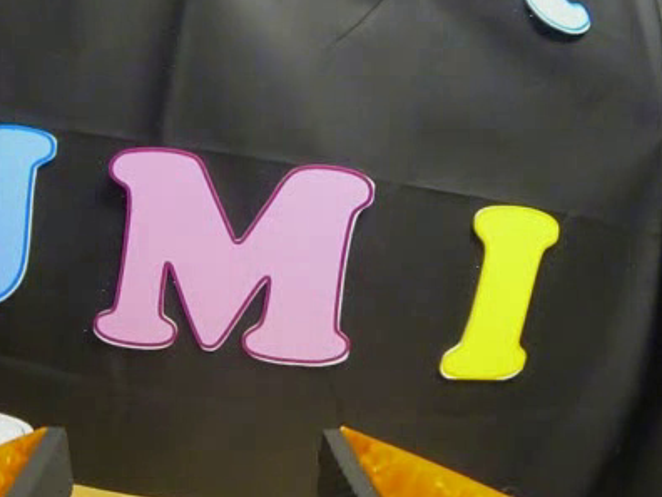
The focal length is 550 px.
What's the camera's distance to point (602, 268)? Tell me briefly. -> 34.1 inches, roughly.
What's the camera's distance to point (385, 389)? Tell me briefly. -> 31.4 inches, roughly.
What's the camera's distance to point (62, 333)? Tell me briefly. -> 27.1 inches, roughly.
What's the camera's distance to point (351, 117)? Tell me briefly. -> 29.5 inches, roughly.
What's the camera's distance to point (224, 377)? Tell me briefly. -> 29.3 inches, roughly.
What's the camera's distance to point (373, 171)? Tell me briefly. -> 29.9 inches, roughly.
